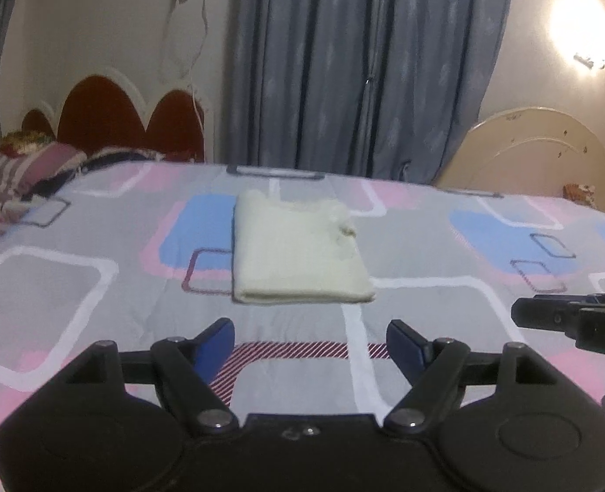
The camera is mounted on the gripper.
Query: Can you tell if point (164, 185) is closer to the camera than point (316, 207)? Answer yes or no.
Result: No
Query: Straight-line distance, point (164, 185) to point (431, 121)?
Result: 1387 millimetres
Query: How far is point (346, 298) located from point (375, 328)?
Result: 61 millimetres
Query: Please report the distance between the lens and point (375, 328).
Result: 360 millimetres
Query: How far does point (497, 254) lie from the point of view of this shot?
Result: 546 millimetres
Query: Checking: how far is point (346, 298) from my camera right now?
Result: 406 millimetres
